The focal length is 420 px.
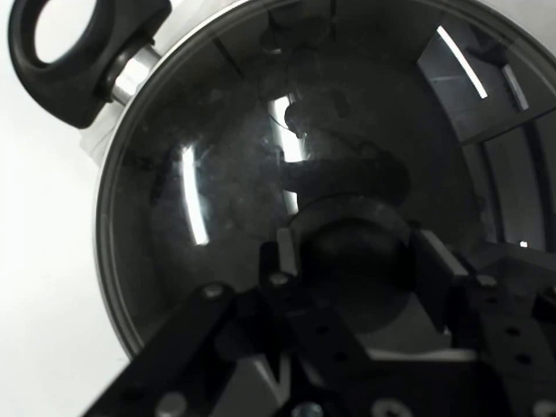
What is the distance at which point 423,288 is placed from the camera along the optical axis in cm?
15.2

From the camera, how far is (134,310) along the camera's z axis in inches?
9.09

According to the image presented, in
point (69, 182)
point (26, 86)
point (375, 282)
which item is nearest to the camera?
point (375, 282)

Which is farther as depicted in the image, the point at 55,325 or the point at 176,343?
the point at 55,325

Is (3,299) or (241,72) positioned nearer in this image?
(241,72)

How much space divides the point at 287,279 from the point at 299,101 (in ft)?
0.38

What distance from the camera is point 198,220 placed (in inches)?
8.89

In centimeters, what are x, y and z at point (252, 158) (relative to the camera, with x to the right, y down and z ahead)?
(-1.3, -2.6, 21.8)

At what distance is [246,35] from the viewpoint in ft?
0.68

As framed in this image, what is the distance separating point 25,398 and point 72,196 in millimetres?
183

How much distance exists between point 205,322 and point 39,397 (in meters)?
0.34

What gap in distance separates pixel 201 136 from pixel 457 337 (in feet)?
0.50

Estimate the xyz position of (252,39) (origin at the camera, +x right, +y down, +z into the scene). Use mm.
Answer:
(-13, -82, 207)

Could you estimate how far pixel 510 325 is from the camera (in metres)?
0.10

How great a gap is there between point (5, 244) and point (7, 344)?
86mm

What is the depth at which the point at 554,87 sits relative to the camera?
0.636ft

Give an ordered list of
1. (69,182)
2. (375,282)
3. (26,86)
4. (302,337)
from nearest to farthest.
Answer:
(302,337) → (375,282) → (26,86) → (69,182)

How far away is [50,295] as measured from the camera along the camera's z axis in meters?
0.34

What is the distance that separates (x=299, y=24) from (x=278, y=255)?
0.12 metres

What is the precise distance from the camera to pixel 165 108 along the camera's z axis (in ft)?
0.70

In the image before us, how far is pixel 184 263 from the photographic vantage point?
9.06 inches

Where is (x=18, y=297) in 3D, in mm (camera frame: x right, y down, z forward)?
(-212, 73, 345)

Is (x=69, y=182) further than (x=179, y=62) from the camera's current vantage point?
Yes
